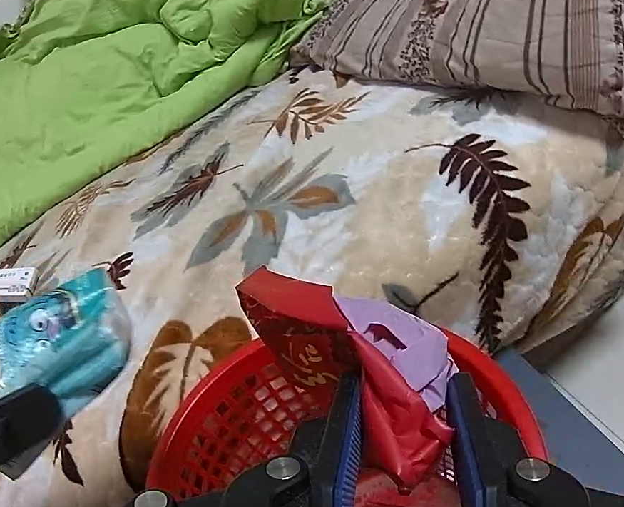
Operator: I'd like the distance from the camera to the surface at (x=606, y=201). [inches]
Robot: The camera is separated from the surface at (x=606, y=201) by 13.1 in.
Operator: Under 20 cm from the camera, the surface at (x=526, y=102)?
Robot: no
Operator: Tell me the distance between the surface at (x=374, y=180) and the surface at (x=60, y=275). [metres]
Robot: The segment joining the surface at (x=374, y=180) and the surface at (x=60, y=275) has a length of 0.383 m.
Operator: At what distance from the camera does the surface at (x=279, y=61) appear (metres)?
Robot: The surface at (x=279, y=61) appears at a camera distance of 0.724 m.
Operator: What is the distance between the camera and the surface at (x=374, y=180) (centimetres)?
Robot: The range from the camera to the surface at (x=374, y=180) is 36.6 cm.
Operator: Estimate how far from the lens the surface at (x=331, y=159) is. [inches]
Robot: The depth of the surface at (x=331, y=159) is 16.6 in.
